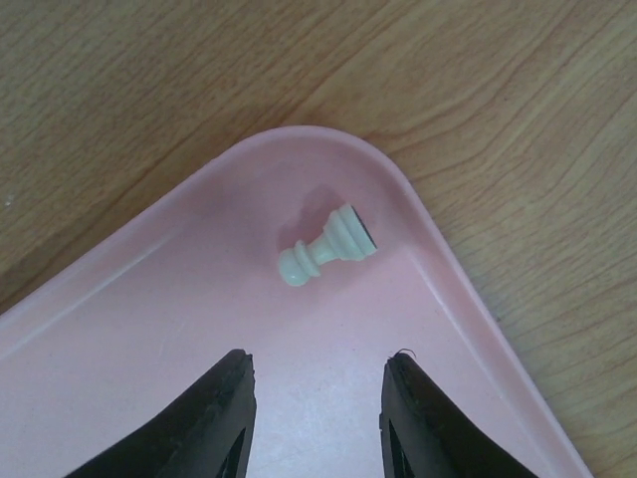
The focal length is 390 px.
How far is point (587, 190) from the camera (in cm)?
12.5
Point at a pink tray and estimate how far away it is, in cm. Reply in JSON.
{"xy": [184, 288], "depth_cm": 11.8}
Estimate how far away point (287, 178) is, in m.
0.113
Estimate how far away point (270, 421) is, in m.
0.129
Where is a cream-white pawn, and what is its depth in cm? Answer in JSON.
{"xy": [345, 239], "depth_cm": 10.6}
